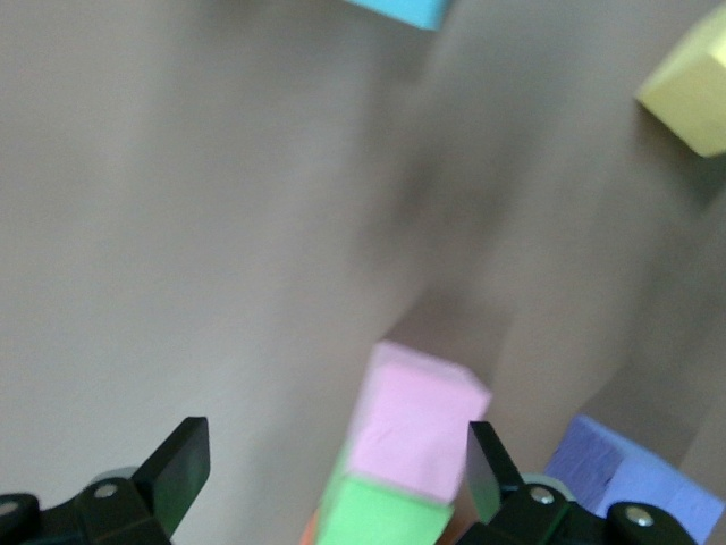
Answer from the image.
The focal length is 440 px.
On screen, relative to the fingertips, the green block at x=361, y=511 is lower.
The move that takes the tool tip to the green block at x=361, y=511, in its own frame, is 0.8 centimeters right, 5.8 centimeters down and 4.8 centimeters forward.
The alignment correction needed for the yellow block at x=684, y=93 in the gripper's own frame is 19.0 centimeters right and 15.8 centimeters up.
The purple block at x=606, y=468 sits 16.6 centimeters from the gripper's fingertips.
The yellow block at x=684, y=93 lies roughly 26.5 centimeters from the fingertips.
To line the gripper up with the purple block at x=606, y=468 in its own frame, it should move 14.2 centimeters right and 4.9 centimeters down.
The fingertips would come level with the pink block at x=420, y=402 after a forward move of 5.9 centimeters.
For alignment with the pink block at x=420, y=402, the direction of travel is right.
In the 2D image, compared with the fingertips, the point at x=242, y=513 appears lower.
